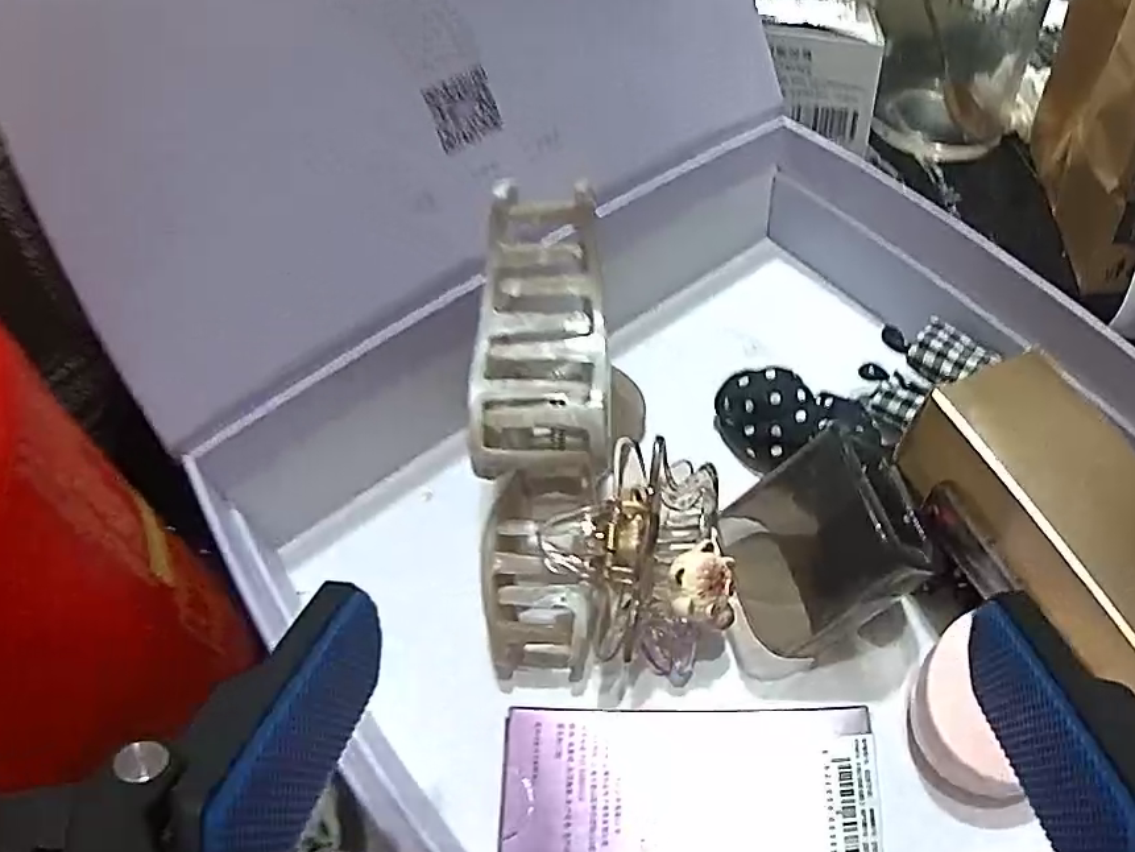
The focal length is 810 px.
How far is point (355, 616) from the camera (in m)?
0.103
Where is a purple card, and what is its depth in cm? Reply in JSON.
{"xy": [686, 803], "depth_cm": 17.0}
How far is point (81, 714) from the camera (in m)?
0.121
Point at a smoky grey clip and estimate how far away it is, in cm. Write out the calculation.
Position in the image: (542, 418)
Endpoints: (540, 203), (540, 665)
Apparent span = 665 - 203 = 462 px
Actual span ≈ 11.8 cm
Distance = focal length * actual span / apparent span = 810 * 11.8 / 462 = 20.7 cm
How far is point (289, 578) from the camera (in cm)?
21.8
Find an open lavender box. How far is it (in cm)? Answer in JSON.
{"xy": [1046, 294], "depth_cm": 22.3}
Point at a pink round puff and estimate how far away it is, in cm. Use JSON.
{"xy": [962, 731], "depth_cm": 17.4}
